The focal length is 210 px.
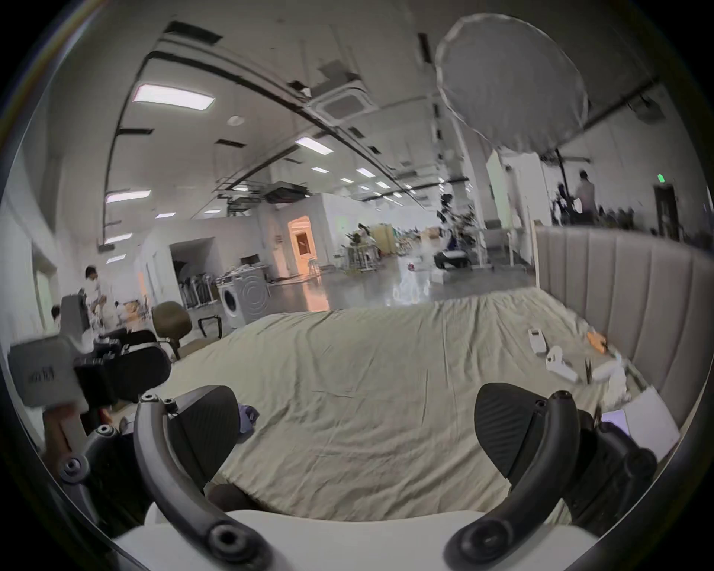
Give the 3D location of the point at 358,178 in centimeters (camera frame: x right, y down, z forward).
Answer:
(3.7, -417.0, 758.4)

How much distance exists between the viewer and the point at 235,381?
0.689 meters

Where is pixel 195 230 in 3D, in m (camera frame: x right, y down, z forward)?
(-5.565, -1.893, 5.712)

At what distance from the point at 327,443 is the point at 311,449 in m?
0.041

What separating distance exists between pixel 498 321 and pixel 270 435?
35.63 inches

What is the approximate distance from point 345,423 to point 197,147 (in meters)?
7.963

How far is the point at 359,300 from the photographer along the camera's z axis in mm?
3459

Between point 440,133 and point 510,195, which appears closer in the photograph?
point 510,195

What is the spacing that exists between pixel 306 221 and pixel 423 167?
4.947 m

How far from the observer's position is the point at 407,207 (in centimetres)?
716.3

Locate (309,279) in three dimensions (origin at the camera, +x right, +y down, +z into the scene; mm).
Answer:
(-1542, -192, 6647)

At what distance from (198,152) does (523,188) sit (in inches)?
339.64

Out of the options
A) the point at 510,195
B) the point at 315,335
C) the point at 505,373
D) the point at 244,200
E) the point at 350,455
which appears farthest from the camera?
the point at 244,200

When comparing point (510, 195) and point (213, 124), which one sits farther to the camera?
point (213, 124)

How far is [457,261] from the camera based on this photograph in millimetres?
3853

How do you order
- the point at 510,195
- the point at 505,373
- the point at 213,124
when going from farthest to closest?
the point at 213,124, the point at 510,195, the point at 505,373

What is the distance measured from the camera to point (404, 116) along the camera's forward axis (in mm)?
5543

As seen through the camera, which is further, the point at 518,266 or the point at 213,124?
the point at 213,124

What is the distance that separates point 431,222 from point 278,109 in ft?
19.917

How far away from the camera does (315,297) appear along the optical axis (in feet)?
14.486

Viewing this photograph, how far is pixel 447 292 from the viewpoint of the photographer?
9.048 feet

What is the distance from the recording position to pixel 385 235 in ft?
23.797

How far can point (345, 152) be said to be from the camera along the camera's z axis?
659.9 centimetres
